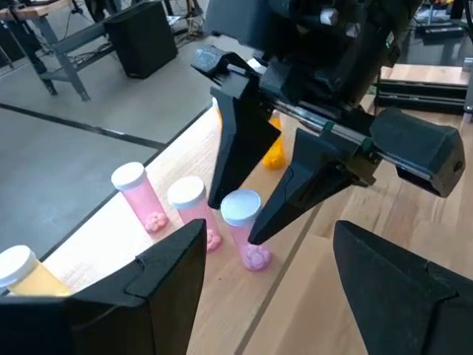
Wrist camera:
### Assuming the axes x forward, y left, z up, what is the location of the pink bottle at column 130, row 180 in millimeters relative to the camera?
(243, 89, 0)

